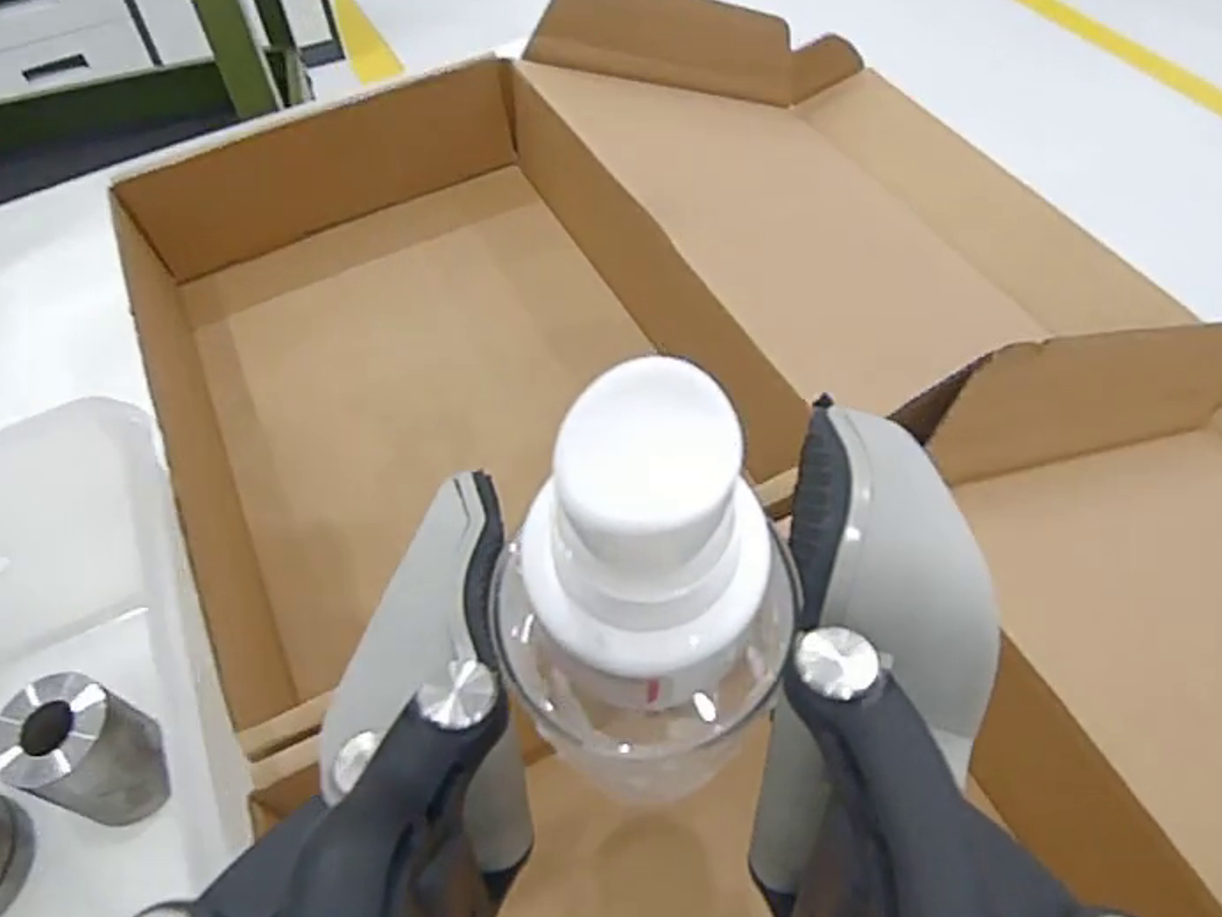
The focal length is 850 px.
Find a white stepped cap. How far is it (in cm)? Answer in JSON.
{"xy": [647, 534], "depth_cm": 8.2}
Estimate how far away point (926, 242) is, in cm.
47.1
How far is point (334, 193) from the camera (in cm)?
46.0
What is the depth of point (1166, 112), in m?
1.607
